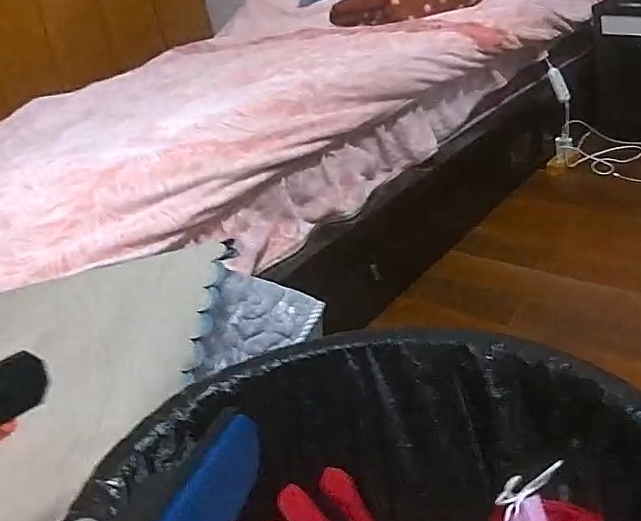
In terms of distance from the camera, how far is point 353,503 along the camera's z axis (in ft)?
1.174

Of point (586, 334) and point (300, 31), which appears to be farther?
point (300, 31)

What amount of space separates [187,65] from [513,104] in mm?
1139

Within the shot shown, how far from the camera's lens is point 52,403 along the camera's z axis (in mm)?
436

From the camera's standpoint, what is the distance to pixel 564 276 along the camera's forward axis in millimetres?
1170

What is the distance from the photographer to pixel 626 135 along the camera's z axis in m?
1.634

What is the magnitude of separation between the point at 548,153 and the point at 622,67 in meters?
0.373

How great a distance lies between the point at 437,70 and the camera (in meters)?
1.224

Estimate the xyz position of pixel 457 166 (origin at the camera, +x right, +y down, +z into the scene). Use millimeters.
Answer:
(325, -228, 1326)

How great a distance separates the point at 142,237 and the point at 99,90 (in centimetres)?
135.3

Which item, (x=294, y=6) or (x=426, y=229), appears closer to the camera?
(x=426, y=229)

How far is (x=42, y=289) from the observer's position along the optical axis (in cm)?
63.9

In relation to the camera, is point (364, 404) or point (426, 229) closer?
point (364, 404)

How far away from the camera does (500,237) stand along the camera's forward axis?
4.503 ft

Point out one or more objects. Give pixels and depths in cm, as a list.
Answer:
- beige table (96,319): 53.3 cm
- black-lined trash bin (392,356): 34.9 cm
- pink cover (263,117): 103.4 cm
- grey quilted cloth (253,310): 62.0 cm

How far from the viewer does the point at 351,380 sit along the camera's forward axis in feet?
1.176

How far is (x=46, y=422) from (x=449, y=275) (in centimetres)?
103.5

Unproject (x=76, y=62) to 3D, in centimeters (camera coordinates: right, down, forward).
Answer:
(-159.6, -116.9, 317.3)
